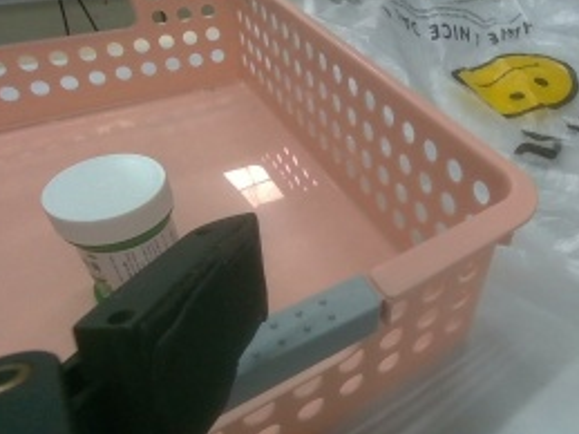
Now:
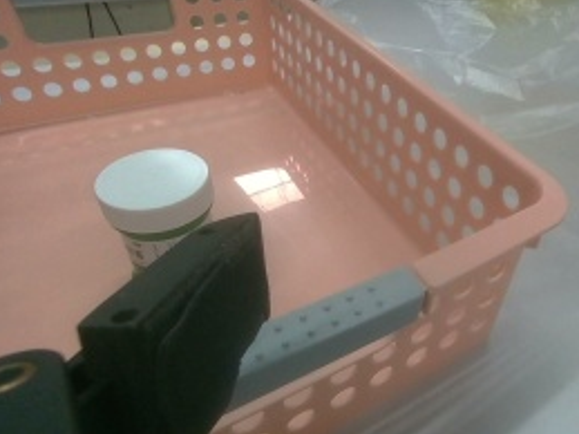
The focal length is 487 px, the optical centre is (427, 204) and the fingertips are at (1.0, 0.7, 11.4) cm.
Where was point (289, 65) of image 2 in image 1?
[258, 60]
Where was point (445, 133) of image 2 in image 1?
[414, 127]
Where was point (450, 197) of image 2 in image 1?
[422, 193]
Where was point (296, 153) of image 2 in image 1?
[271, 150]
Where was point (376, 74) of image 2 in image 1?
[342, 67]
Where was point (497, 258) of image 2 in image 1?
[465, 258]
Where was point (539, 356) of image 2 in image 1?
[520, 353]
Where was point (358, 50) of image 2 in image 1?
[323, 41]
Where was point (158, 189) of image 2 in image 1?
[110, 198]
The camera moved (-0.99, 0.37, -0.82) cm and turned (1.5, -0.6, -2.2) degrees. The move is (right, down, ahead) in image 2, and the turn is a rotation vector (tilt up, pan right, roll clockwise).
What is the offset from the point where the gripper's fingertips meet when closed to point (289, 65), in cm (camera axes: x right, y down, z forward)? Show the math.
In image 1: (258, 60)
Lens distortion: small
Without the rotation = (258, 60) rotated by (-1.5, 0.6, 2.2) degrees = (270, 68)
Disparity in x = 270 − 289 = -19 px
Pixels from centre = 270 − 427 = -157 px
Depth = (focal length × move right − pixels from centre × move ahead) ÷ disparity = (487 × (-0.99) − (-157) × (-0.82)) ÷ (-19) = (-482.13 − 128.74) ÷ (-19) = -610.87 ÷ (-19) = 32.2 cm
Right of the camera = (x − centre x) × depth ÷ focal length = (289 − 427) × 32.2 ÷ 487 = -9.1 cm
Down from the camera = (y − centre y) × depth ÷ focal length = (65 − 204) × 32.2 ÷ 487 = -9.2 cm
Offset = (right, down, depth) − fingertips = (-9.1, -9.2, 32.2) − (1.0, 0.7, 11.4) = (-10.1, -9.9, 20.8) cm
Would closing now pinch that exact spot? no
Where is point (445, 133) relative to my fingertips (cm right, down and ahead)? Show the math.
In image 1: (414, 127)
Lens distortion: small
Without the rotation = (414, 127) rotated by (-1.5, 0.6, 2.2) degrees = (422, 140)
Disparity in x = 422 − 445 = -23 px
Pixels from centre = 422 − 427 = -5 px
Depth = (focal length × move right − pixels from centre × move ahead) ÷ disparity = (487 × (-0.99) − (-5) × (-0.82)) ÷ (-23) = (-482.13 − 4.1) ÷ (-23) = -486.23 ÷ (-23) = 21.1 cm
Right of the camera = (x − centre x) × depth ÷ focal length = (445 − 427) × 21.1 ÷ 487 = 0.8 cm
Down from the camera = (y − centre y) × depth ÷ focal length = (133 − 204) × 21.1 ÷ 487 = -3.1 cm
Offset = (right, down, depth) − fingertips = (0.8, -3.1, 21.1) − (1.0, 0.7, 11.4) = (-0.2, -3.8, 9.7) cm
Would closing now pinch that exact spot? no
